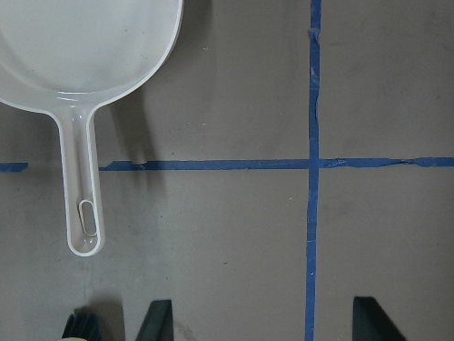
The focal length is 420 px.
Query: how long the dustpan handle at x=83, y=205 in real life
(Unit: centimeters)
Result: Around 12.9 centimeters long.
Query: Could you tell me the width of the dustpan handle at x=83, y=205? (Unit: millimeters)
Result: About 31 millimeters across.
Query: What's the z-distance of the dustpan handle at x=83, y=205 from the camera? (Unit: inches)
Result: 14.5 inches, roughly.
